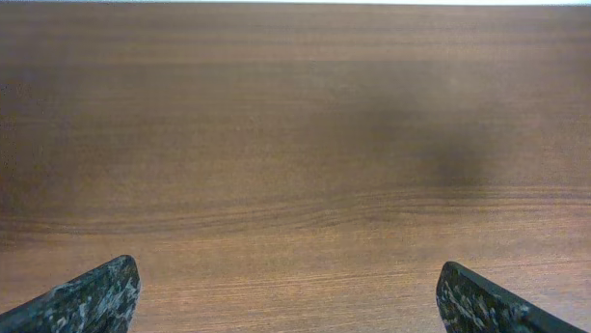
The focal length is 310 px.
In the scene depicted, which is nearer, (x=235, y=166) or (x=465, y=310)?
(x=465, y=310)

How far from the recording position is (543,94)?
0.520 m

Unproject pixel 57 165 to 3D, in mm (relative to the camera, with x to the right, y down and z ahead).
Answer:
(-301, -1, 392)

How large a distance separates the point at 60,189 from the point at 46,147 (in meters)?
0.069

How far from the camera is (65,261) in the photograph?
341mm

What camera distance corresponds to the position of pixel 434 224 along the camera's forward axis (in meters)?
0.398

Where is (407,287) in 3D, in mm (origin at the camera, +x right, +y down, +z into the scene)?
(129, 139, 360)

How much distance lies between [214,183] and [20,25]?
1.403ft

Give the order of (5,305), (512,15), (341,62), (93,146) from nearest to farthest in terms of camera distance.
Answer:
(5,305), (93,146), (341,62), (512,15)

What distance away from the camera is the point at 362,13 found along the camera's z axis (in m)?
0.576

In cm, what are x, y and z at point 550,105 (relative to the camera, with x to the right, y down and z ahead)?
(41.9, -10.0, 51.0)

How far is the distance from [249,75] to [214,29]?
0.119 metres

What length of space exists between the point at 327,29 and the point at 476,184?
1.150 ft

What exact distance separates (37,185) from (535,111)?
724 millimetres

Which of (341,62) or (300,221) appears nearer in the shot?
(300,221)

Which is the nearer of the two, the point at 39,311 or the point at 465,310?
the point at 39,311

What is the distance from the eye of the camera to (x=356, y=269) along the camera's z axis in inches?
14.33

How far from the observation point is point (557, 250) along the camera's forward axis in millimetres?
395

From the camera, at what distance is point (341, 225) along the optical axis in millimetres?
387

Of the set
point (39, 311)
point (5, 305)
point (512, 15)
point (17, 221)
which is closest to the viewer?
point (39, 311)

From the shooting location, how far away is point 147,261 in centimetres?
34.9

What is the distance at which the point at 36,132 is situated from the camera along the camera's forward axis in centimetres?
40.9

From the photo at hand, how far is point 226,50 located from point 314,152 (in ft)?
0.758
